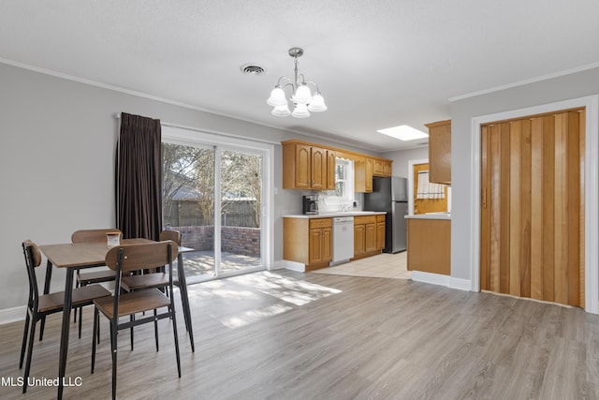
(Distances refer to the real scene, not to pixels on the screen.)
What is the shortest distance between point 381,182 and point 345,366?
5.39 meters

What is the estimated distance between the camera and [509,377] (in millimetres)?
2039

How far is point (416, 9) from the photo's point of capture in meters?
2.22

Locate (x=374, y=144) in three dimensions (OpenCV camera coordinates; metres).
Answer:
(1.66, -1.21, 7.12)

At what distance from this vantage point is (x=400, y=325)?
2893 millimetres

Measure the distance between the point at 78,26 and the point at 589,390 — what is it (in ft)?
13.7

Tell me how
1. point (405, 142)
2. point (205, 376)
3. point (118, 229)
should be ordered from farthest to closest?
point (405, 142) > point (118, 229) > point (205, 376)

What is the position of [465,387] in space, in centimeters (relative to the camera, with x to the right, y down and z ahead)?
(99, 112, 194)

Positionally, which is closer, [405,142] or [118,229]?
[118,229]

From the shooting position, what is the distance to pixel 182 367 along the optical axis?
2.16 metres

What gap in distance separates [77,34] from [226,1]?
1328 mm

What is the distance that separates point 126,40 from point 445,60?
2783mm

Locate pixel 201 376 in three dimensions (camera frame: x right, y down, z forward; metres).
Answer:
(-0.62, 1.12, 2.06)

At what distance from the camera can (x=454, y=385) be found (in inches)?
77.0

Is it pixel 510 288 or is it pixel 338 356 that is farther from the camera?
pixel 510 288

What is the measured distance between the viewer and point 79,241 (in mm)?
2893

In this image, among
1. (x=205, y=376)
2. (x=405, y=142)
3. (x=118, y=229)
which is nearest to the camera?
(x=205, y=376)

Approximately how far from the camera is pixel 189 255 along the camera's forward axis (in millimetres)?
4664

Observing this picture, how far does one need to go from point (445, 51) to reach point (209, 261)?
12.7ft

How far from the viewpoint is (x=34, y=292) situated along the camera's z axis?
207cm

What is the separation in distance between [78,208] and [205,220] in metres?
1.59

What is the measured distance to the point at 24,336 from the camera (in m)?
2.15

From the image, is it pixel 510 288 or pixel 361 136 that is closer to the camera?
pixel 510 288
